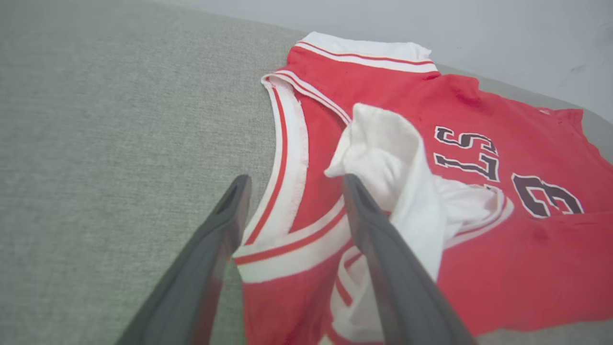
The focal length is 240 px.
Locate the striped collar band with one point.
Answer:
(282, 178)

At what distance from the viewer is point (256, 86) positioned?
204 millimetres

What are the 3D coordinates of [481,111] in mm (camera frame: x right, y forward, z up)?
(199, 260, 58)

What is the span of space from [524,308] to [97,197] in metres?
0.259

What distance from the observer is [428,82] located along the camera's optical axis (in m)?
0.253

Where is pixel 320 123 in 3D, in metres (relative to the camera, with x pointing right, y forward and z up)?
(0.013, 0.186, 0.031)

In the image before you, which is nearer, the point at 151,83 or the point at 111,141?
the point at 111,141

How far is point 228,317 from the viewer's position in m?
0.106

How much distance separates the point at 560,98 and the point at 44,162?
1.012 meters

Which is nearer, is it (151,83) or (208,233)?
(208,233)

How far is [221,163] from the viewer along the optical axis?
15.0 centimetres

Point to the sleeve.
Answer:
(388, 162)

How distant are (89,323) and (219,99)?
150 mm

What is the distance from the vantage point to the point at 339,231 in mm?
129

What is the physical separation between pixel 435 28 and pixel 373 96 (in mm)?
374

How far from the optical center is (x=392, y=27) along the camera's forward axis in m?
0.458

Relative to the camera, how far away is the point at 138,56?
0.642 feet

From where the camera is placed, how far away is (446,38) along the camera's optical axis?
478mm
